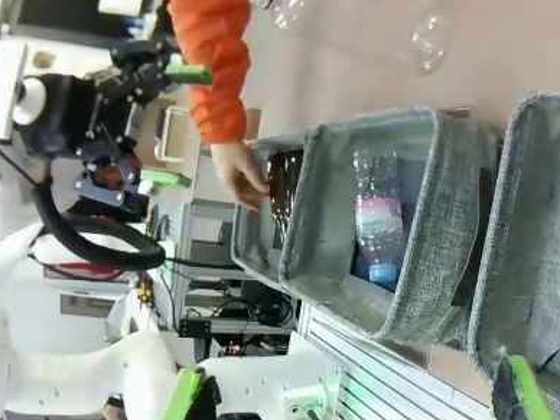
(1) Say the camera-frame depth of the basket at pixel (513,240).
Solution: About 38.3 cm.
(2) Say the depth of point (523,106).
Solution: About 35.0 cm.
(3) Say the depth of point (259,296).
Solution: About 260.4 cm.
